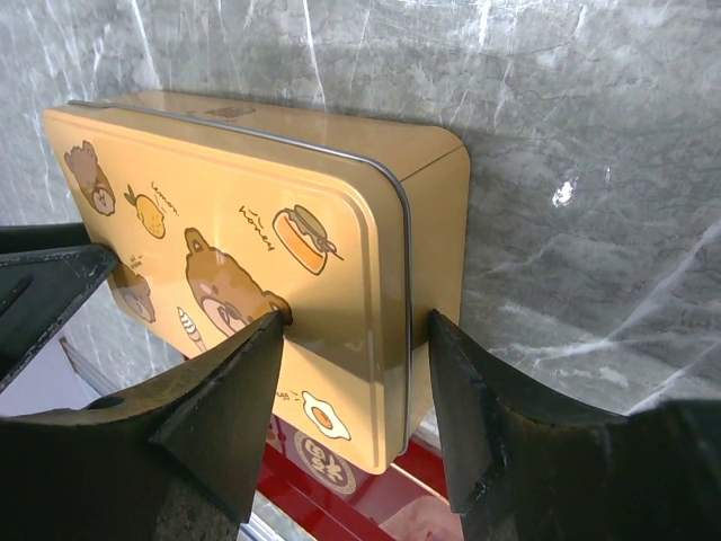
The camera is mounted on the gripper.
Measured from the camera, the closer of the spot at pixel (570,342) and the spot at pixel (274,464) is the spot at pixel (570,342).
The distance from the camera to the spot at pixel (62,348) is 72.9 centimeters.
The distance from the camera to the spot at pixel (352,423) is 15.1 centimeters.
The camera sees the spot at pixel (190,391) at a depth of 8.2 centimeters.
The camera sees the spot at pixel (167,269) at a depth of 18.4 centimeters.
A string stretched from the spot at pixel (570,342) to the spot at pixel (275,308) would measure 9.9 centimeters.
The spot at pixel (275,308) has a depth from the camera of 14.6 centimeters.
